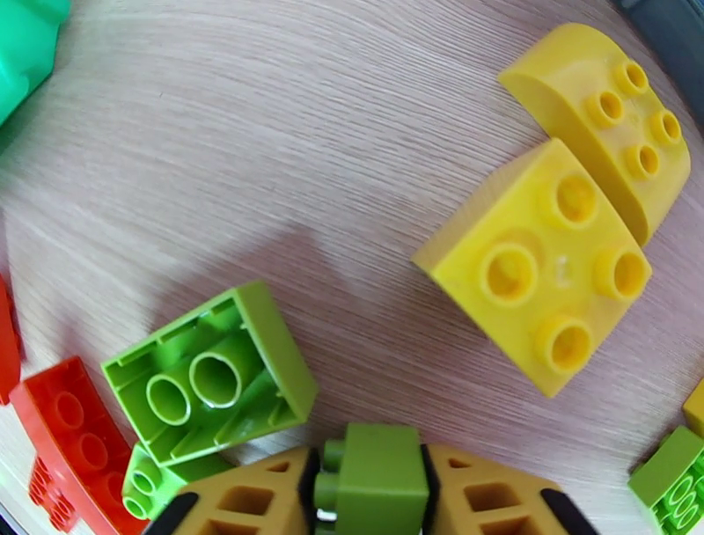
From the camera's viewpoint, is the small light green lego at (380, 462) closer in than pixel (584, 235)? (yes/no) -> no
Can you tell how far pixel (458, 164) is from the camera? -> 9 cm
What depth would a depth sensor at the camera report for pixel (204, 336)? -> 9 cm
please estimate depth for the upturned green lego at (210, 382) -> 8 cm
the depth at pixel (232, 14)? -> 9 cm
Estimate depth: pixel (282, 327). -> 9 cm
